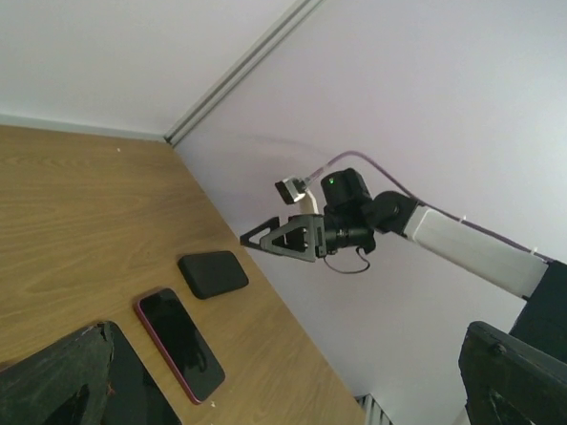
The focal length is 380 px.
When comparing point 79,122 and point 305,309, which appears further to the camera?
point 305,309

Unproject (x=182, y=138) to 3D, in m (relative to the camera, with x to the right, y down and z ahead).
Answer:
(-0.235, -0.171, 0.872)

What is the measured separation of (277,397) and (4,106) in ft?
1.85

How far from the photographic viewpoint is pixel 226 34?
2.272 feet

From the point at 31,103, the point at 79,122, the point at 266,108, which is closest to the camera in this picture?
the point at 31,103

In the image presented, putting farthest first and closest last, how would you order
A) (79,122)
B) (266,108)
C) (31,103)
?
(266,108), (79,122), (31,103)

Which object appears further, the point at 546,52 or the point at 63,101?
the point at 546,52

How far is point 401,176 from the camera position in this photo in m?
0.74

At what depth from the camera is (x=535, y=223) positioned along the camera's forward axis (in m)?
0.68

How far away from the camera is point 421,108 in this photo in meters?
0.72

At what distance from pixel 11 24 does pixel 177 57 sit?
27.4 centimetres

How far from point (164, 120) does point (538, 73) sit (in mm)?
724

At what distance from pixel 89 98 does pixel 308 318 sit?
60.2 cm

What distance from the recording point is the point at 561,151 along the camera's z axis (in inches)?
25.68

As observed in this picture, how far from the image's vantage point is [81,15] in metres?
0.46

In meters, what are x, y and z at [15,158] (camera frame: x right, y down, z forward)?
(-0.332, -0.067, 0.458)

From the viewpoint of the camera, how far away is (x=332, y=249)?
590 millimetres

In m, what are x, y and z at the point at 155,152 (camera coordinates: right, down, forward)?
(-0.256, -0.120, 0.744)

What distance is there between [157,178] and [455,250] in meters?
0.52

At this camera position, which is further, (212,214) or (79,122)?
(212,214)

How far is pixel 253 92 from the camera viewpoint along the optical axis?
81.3 centimetres

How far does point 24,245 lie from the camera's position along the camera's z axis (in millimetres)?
394

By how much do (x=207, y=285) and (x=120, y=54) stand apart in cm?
37.4
